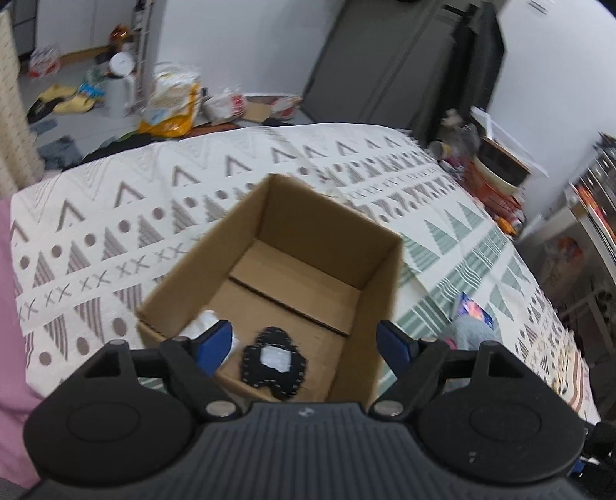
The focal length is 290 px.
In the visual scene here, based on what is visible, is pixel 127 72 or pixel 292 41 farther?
pixel 292 41

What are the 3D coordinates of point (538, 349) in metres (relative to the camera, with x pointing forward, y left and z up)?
(0.377, -0.430, -0.172)

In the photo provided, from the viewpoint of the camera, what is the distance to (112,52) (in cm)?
120.8

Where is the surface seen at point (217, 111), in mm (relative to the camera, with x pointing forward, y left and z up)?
(1116, 389, 647)

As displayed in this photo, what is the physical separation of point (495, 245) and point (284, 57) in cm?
132.0

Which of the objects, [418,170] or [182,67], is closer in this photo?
[418,170]

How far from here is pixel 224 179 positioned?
0.364 metres

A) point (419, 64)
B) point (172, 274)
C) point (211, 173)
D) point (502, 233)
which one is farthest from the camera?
point (419, 64)

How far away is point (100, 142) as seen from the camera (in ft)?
2.860

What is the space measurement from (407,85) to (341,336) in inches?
47.47

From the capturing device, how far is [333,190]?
1.335 feet

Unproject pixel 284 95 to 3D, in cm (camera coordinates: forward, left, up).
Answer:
(140.7, 11.6, 88.9)

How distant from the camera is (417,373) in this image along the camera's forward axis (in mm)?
75

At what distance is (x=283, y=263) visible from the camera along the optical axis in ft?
1.040

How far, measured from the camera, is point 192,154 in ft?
1.206

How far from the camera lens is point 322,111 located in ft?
4.804

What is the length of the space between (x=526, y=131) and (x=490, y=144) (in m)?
0.448

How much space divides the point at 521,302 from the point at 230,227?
0.519 meters

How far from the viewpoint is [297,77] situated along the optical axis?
4.485 ft

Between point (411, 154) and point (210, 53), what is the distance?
99.1 centimetres

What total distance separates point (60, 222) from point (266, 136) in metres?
0.346

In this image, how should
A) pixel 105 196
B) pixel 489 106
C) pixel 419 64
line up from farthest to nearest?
pixel 419 64 > pixel 489 106 > pixel 105 196

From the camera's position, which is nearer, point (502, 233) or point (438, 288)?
point (438, 288)
